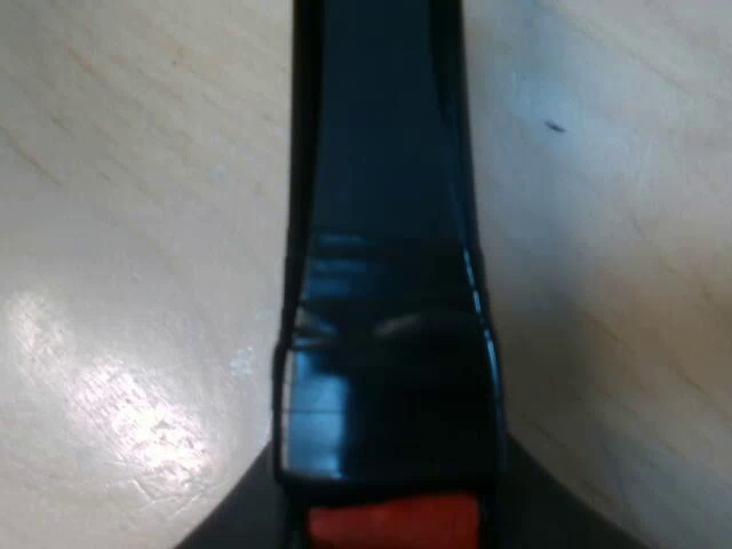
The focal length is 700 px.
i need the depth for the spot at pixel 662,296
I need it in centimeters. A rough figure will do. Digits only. 14
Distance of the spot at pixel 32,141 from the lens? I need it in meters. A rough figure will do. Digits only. 0.15
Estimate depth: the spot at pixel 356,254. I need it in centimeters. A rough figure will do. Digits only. 9
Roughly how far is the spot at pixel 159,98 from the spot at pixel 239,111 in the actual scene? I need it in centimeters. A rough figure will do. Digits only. 2
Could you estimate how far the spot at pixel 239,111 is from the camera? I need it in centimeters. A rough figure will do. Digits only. 15
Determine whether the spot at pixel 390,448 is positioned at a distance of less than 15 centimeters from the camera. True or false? True
